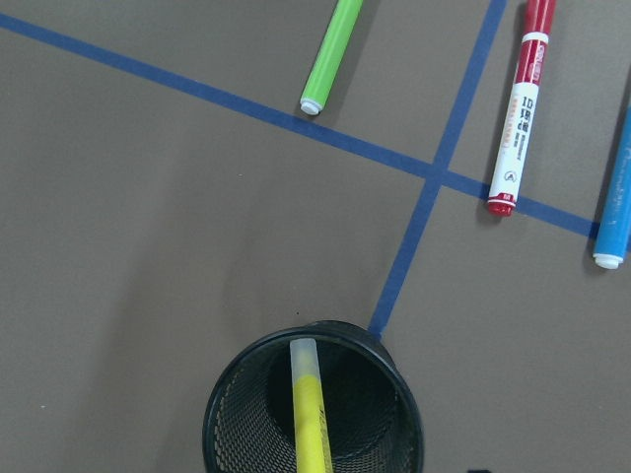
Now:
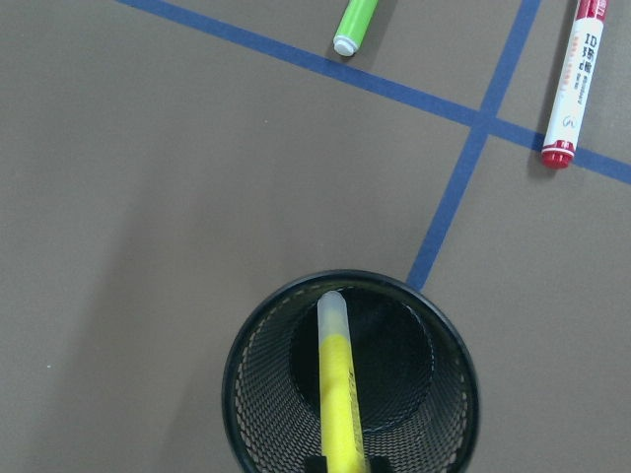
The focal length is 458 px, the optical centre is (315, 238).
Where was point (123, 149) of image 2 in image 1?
[108, 201]
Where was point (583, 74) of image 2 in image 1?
[521, 133]
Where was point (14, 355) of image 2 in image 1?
[8, 397]
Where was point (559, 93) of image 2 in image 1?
[501, 149]
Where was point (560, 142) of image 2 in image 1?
[502, 194]
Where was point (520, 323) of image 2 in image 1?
[472, 356]
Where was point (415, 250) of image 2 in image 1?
[378, 291]
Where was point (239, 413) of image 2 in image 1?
[219, 456]
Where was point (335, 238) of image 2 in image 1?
[306, 282]
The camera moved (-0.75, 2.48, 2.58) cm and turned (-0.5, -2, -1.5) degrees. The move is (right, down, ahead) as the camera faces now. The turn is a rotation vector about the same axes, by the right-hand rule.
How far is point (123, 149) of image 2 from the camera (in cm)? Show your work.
Match in image 1: (108, 201)
Lens distortion: small
Without the rotation = (108, 201) rotated by (0.5, 2, 1.5) degrees = (128, 192)
Parallax in y = 192 - 149 = 43 px
Pixels from centre = 192 - 238 = -46 px
Depth = (focal length × move down - pixels from centre × move ahead) / parallax = (458 × 2.48 - (-46) × 2.58) / 43 = (1135.84 - (-118.68)) / 43 = 1254.52 / 43 = 29.2 cm
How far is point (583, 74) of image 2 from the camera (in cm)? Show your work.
Match in image 1: (521, 133)
Lens distortion: small
Without the rotation = (521, 133) rotated by (0.5, 2, 1.5) degrees = (544, 133)
Parallax in y = 133 - 74 = 59 px
Pixels from centre = 133 - 238 = -105 px
Depth = (focal length × move down - pixels from centre × move ahead) / parallax = (458 × 2.48 - (-105) × 2.58) / 59 = (1135.84 - (-270.9)) / 59 = 1406.74 / 59 = 23.8 cm
